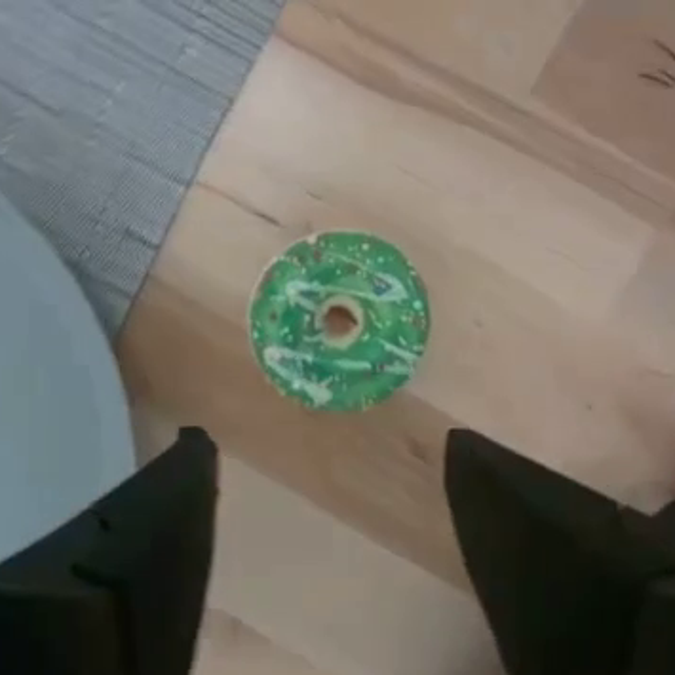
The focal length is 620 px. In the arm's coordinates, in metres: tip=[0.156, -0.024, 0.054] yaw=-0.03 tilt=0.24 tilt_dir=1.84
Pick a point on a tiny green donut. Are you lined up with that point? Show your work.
Tiny green donut: pixel (337, 314)
Going straight down, the gripper lands at: (329, 391)
Offset right in the image ~ 0.001 m
Offset up in the image ~ 0.020 m
Image right, in the arm's axes = (cos(yaw), sin(yaw)) = (cos(-0.03), sin(-0.03)) = (1.000, -0.030)
Image up, in the arm's axes = (-sin(yaw), cos(yaw)) = (0.030, 1.000)
Move = offset right * image right + offset up * image up = 0.001 * (1.000, -0.030) + 0.020 * (0.030, 1.000) = (0.002, 0.020) m
Target = tip + move = (0.156, -0.024) + (0.002, 0.020) = (0.158, -0.004) m
Distance to move = sqrt(0.002**2 + 0.020**2) = 0.02010 m
Lined up (within 0.02 m)? 0.02010 >= 0.02, so no
